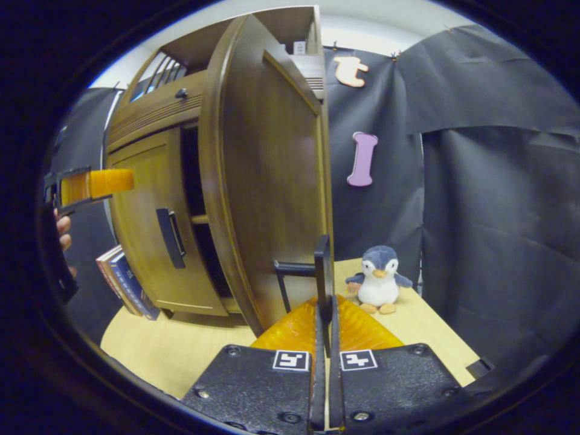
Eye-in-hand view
Input: Under 50 inches from the camera, the toy penguin seen at <378, 281>? Yes or no?
Output: yes
Input: Need the closer of the spot at <374, 101> and the handle seen at <322, 272> to the camera. Tell me briefly.
Output: Looks like the handle seen at <322, 272>.
Input: What is the distance between the spot at <402, 206> and the toy penguin seen at <378, 281>, measured point to point in inches? Tell me briefly.
Output: Roughly 28 inches in a straight line.
Input: Does the spot at <449, 333> sit beyond the 8 inches mark from the camera? Yes or no?
Output: yes
Input: Camera-to-spot at <402, 206> range in inches? Tell me briefly.
Output: I'd estimate 39 inches.
